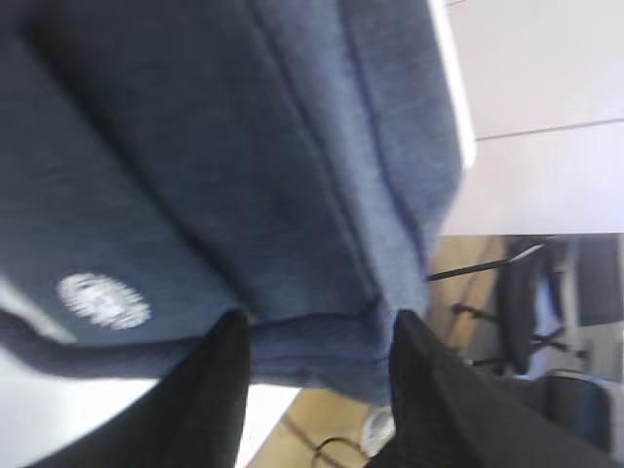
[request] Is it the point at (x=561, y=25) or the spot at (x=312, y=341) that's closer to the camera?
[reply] The spot at (x=312, y=341)
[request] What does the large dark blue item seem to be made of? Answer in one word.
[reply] Fabric
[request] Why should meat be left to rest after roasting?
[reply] Resting helps the meat hold on to its juices when it is cut.
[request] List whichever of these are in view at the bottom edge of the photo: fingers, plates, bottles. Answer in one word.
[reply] Fingers
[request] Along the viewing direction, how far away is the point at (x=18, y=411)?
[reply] 9.0 inches
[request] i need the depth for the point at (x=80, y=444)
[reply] 2.6 inches
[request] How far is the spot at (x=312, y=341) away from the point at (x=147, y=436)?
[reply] 2.6 inches
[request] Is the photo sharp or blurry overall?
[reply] The photo is soft and blurry, especially in the background and on the left side.
